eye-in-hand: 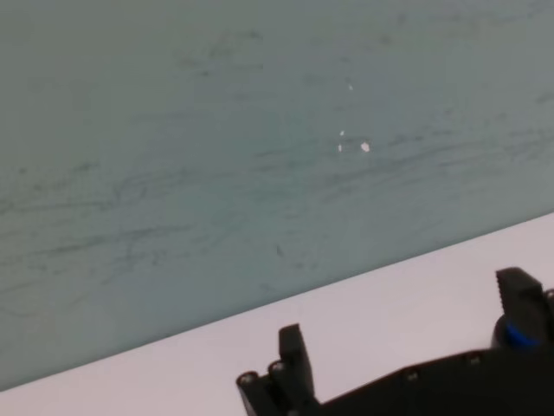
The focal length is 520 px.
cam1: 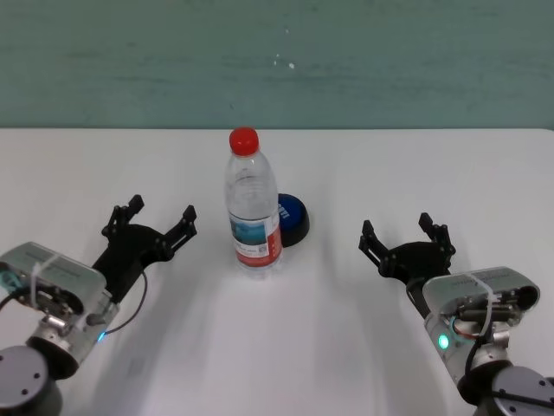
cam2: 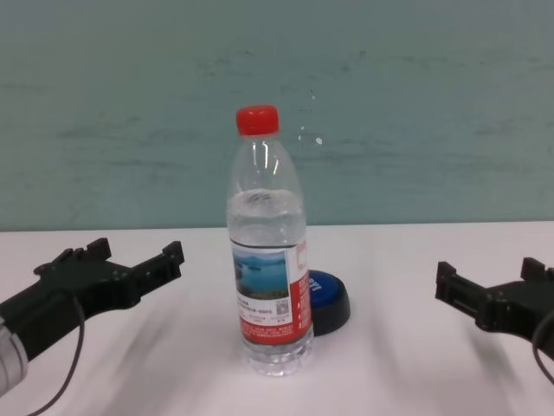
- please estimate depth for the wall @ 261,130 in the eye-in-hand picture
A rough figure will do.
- 465 millimetres
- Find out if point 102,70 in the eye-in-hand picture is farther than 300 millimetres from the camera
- yes
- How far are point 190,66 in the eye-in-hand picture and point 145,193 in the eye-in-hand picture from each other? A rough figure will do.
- 113 millimetres
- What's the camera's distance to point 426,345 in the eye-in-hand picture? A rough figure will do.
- 374 millimetres
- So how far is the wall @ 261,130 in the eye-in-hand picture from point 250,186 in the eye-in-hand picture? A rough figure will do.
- 51 millimetres
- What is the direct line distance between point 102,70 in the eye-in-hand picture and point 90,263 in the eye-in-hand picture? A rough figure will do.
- 157 millimetres
